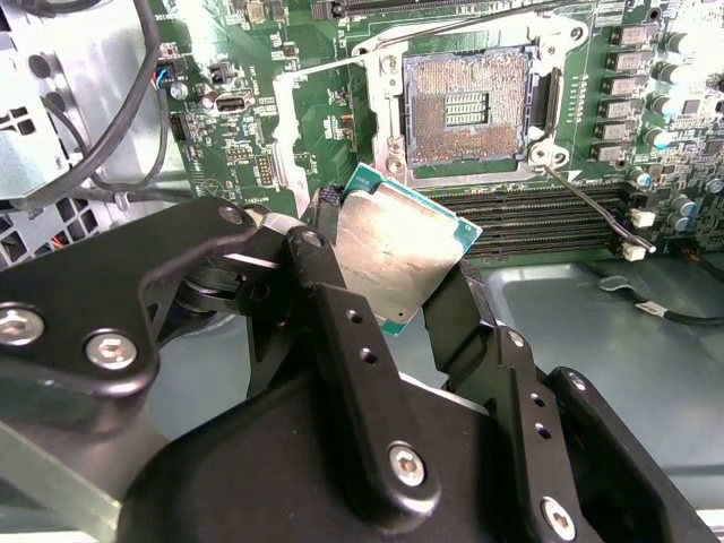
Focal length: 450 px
Q: 85 millimeters: is the thin locking lever at (606, 215) farther than that from the camera?
(1) No
(2) Yes
A: 2
Q: How far do you reckon the cpu at (397, 255) is from pixel (334, 506)?
(1) 147 millimeters
(2) 96 millimeters
(3) 224 millimeters
(4) 63 millimeters
A: 2
Q: Does the cpu at (397, 255) lie farther from the camera than pixel (44, 315)?
(1) Yes
(2) No
A: 1
Q: Work out how far pixel (49, 83) is from the camera's viewpoint.
(1) 322 millimeters
(2) 217 millimeters
(3) 147 millimeters
(4) 99 millimeters
A: 2
Q: What depth would a depth sensor at the camera report for pixel (334, 506)?
(1) 61 millimeters
(2) 131 millimeters
A: 1
Q: Less than 400 millimeters from the camera: is that where pixel (524, 200) is?
(1) Yes
(2) No
A: 1
